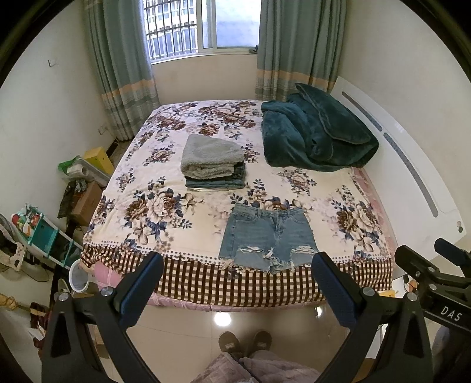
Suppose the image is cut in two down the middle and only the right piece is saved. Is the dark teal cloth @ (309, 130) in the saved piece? yes
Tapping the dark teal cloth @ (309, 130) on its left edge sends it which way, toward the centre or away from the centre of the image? away from the centre
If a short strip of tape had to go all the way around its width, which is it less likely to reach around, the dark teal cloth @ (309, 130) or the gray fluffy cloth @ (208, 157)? the dark teal cloth
